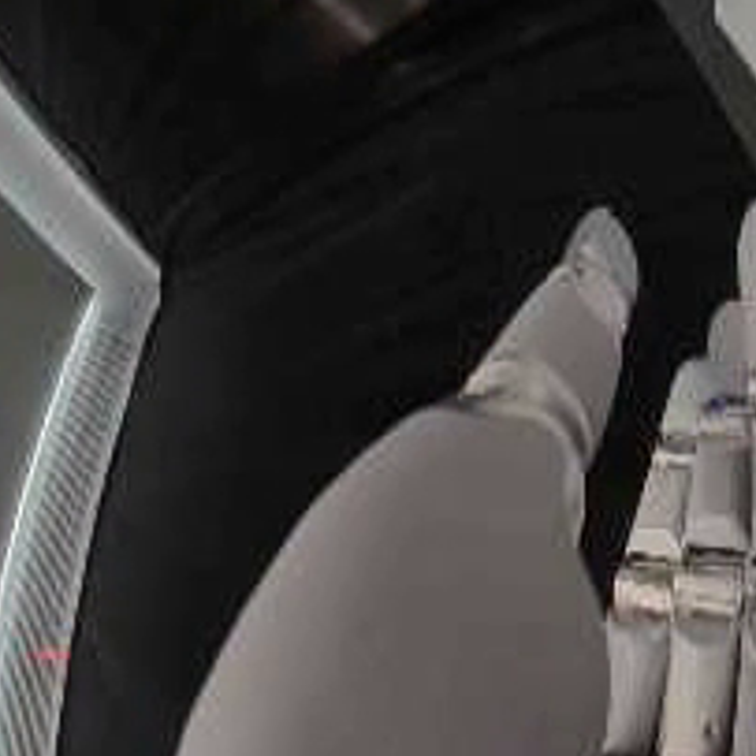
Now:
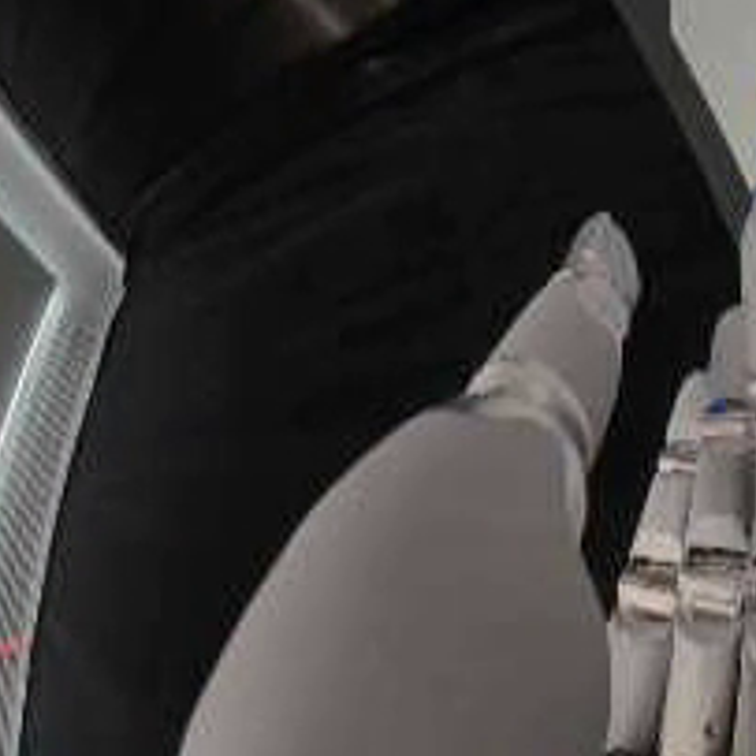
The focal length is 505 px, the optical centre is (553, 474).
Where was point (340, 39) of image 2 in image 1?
[370, 42]
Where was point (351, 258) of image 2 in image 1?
[386, 260]
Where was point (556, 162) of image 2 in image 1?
[593, 156]
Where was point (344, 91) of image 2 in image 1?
[376, 94]
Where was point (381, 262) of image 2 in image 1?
[416, 262]
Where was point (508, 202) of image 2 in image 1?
[544, 199]
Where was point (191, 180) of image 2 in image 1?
[225, 188]
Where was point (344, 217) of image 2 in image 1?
[378, 219]
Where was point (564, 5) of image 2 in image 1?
[595, 0]
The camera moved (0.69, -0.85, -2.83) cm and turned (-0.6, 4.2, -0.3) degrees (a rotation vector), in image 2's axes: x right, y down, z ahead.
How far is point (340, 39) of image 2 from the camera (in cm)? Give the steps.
In image 1: (370, 42)
Lens distortion: too large to triangulate
Estimated depth ~ 112.5 cm
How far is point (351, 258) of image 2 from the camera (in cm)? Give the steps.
In image 1: (386, 260)
Lens distortion: too large to triangulate
Estimated depth ~ 109.5 cm
